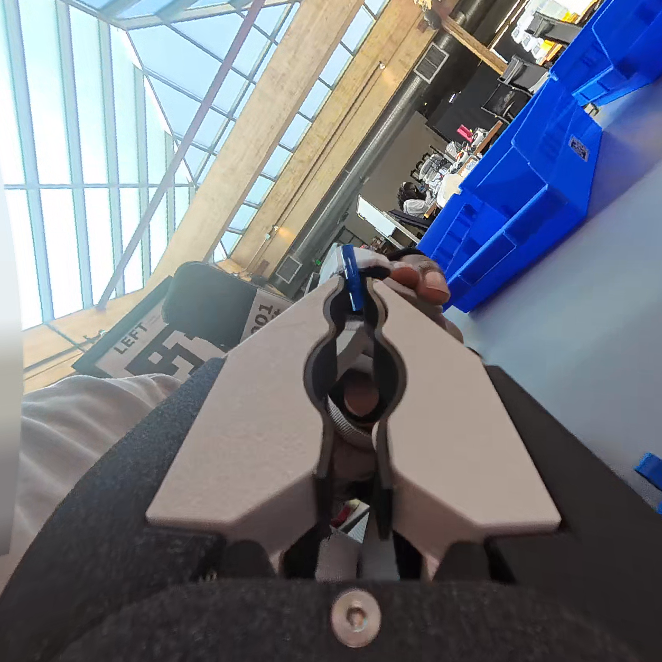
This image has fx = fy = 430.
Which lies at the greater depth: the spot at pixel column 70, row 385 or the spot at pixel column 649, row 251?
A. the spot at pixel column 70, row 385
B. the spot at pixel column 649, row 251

A.

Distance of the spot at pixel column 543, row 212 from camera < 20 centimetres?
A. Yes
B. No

B.

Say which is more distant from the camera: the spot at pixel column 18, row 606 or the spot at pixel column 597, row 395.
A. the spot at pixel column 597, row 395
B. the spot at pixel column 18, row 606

A.

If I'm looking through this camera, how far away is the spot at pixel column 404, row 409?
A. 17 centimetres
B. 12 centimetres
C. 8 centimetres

C.

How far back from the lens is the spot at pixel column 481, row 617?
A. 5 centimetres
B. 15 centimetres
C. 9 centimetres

A.

